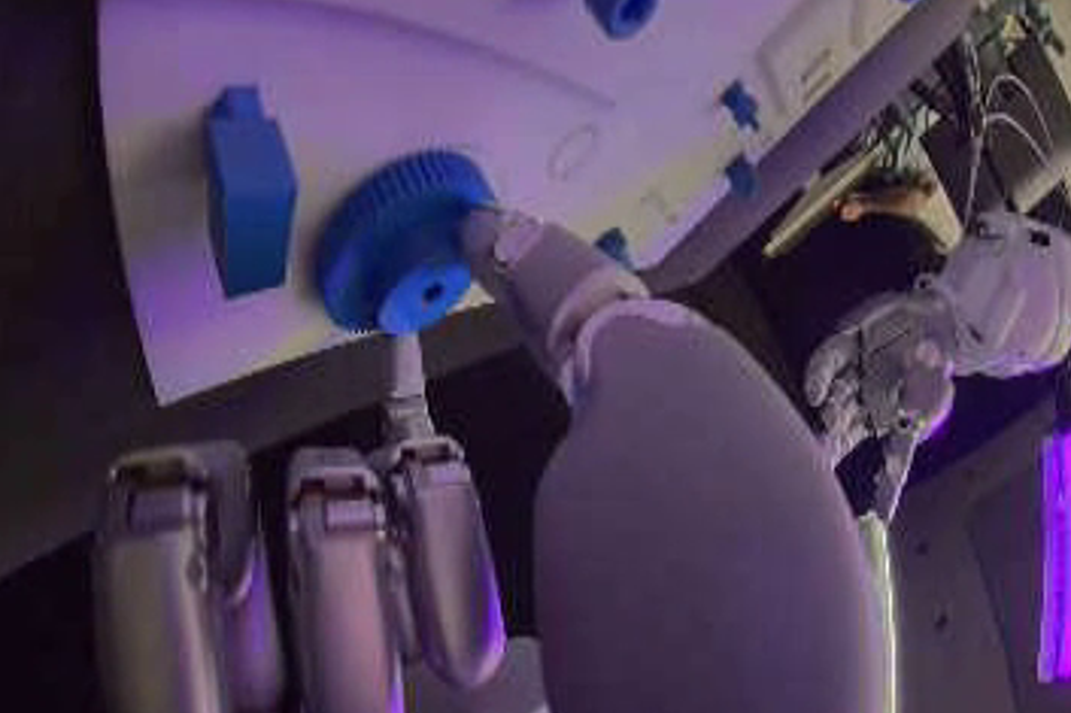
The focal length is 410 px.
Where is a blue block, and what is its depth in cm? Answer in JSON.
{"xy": [250, 186], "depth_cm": 5.0}
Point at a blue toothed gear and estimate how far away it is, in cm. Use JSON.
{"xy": [398, 241], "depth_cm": 10.5}
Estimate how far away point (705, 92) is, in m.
0.15
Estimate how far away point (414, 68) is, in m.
0.08
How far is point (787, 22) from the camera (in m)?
0.12
